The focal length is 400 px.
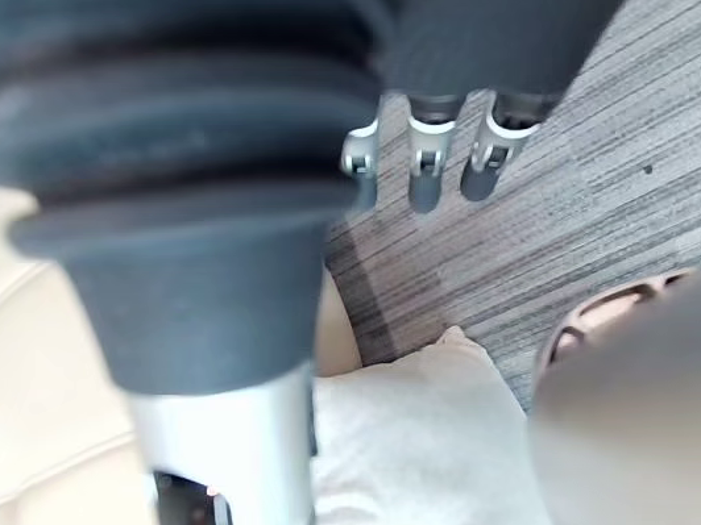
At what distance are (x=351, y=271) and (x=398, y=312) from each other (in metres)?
0.110

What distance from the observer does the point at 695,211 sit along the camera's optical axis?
1.514 ft

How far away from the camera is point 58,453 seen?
0.355 meters

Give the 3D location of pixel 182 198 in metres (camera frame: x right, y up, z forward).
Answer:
(-0.018, 0.007, 0.045)

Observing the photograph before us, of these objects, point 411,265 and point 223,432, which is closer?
point 223,432

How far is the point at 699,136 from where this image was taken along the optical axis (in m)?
0.472

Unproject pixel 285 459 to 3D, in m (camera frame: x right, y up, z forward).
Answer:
(-0.011, -0.033, 0.064)

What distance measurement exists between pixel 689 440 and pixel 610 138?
21.15 inches

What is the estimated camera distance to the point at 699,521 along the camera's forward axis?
0.082 meters

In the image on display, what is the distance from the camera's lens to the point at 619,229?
494mm

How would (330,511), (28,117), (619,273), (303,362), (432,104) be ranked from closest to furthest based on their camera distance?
(28,117) < (303,362) < (432,104) < (330,511) < (619,273)

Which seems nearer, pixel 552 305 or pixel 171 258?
pixel 171 258

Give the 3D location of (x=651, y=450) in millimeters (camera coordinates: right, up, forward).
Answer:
(78, -49, 96)

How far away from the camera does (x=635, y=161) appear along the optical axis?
0.499 meters

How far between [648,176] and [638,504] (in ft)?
1.694

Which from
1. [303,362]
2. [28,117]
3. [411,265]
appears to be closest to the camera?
[28,117]

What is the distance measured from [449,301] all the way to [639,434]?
48.4 centimetres

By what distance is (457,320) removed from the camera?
0.570 metres

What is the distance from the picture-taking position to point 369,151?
0.151 m

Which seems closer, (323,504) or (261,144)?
(261,144)

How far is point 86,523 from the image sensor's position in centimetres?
32.7

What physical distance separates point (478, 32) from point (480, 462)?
30.9cm
